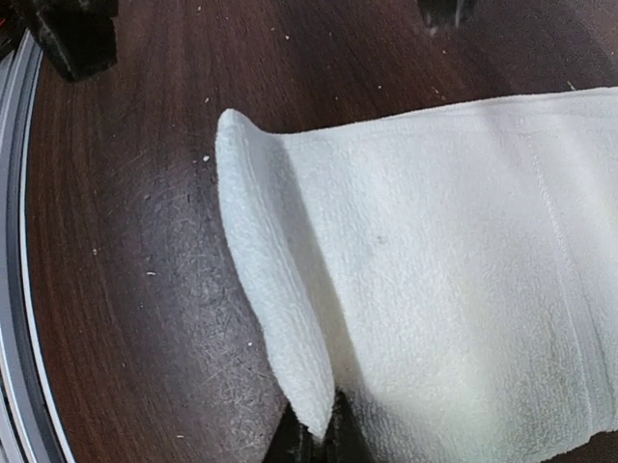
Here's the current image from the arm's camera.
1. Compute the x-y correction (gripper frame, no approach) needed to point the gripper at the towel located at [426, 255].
Right by 0.033m / up by 0.040m.
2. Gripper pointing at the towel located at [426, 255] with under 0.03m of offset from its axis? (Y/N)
N.
